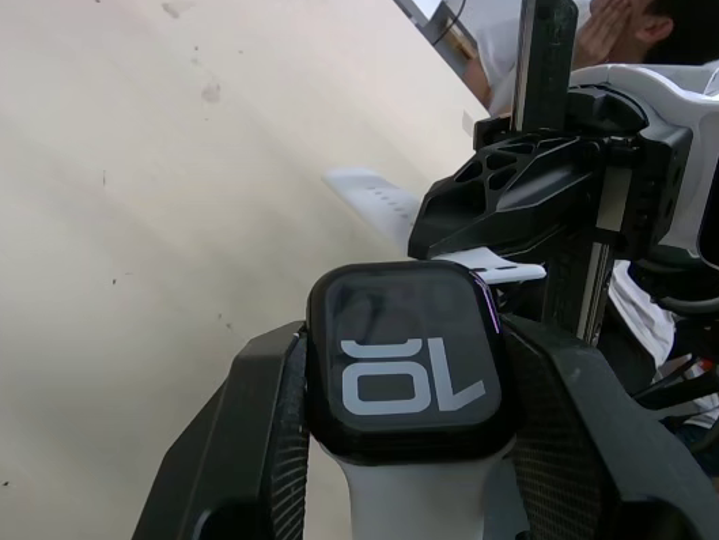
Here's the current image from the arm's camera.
Determine whether the surface at column 305, row 42 or the surface at column 594, row 75 is closer to the camera. surface at column 594, row 75
From the surface at column 377, row 184, how far is the surface at column 445, row 512 (mm)? Number only. 126
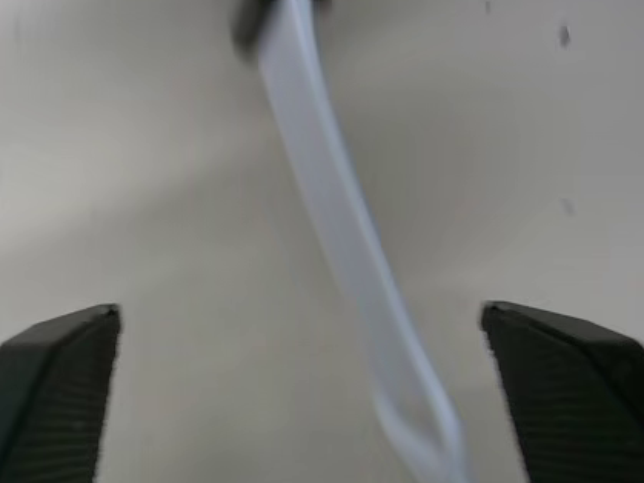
Determine whether the surface at column 111, row 353 or the surface at column 60, row 354 is closer to the camera. surface at column 60, row 354
From the surface at column 82, row 442, how far is the surface at column 60, row 354 (mm)? Number only. 15
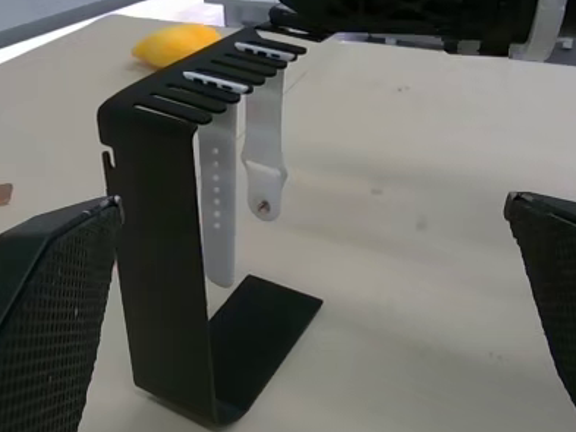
Determine whether the surface at column 560, row 262 or the surface at column 359, row 276 is closer to the camera. surface at column 560, row 262
From the surface at column 266, row 164, how far is the surface at column 359, row 276 (mm)? Number only. 136
